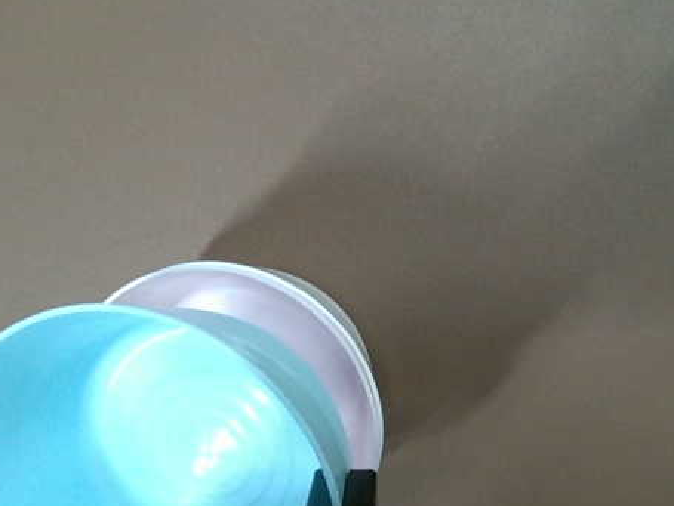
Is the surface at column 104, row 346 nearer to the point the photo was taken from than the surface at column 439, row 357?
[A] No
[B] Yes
[B] Yes
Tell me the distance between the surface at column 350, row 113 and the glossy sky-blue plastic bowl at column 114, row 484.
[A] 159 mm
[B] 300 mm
[A] 159 mm
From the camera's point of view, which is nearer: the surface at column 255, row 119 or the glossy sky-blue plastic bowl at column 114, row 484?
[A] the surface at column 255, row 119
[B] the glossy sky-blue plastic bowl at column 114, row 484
[B] the glossy sky-blue plastic bowl at column 114, row 484
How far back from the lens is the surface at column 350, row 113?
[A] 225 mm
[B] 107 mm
[A] 225 mm
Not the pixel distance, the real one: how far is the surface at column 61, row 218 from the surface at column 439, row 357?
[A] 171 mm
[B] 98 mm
[A] 171 mm
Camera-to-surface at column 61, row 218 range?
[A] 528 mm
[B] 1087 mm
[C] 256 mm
[C] 256 mm
